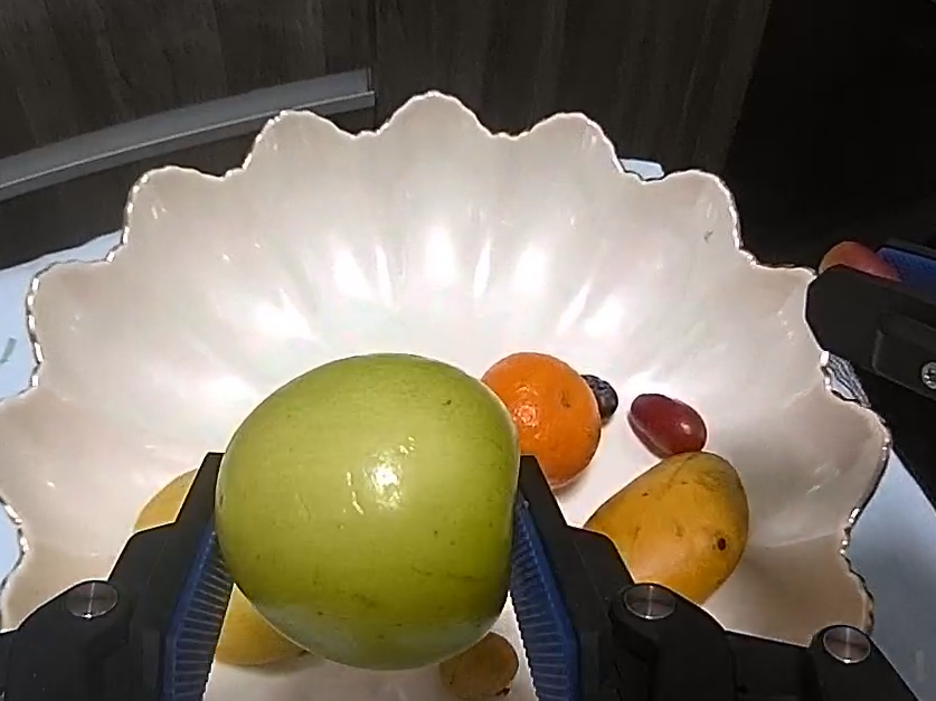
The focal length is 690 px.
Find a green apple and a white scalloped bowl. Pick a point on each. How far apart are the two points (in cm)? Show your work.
Green apple: at (367, 483), depth ≈ 8.3 cm
White scalloped bowl: at (435, 236), depth ≈ 29.7 cm
Gap across the image ≈ 5.8 cm
Depth gap = 29.7 - 8.3 = 21.4 cm
Total distance = sqrt(gap across the image^2 + depth gap^2) = sqrt(5.8^2 + 21.4^2) = 22.2 cm
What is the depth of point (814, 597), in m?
0.156
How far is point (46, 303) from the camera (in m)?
0.223
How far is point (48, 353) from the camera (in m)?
0.218
